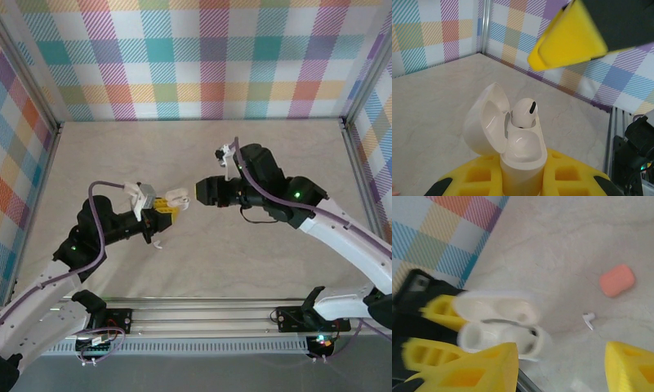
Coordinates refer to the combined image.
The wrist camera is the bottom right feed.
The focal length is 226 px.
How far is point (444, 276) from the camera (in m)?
0.675
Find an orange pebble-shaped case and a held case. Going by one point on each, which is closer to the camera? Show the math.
Orange pebble-shaped case: at (617, 280), depth: about 38.9 cm
Held case: at (499, 328), depth: about 14.1 cm
Depths: 14.1 < 38.9
Closer to the camera: held case
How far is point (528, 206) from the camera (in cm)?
61.8
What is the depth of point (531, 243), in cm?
56.6
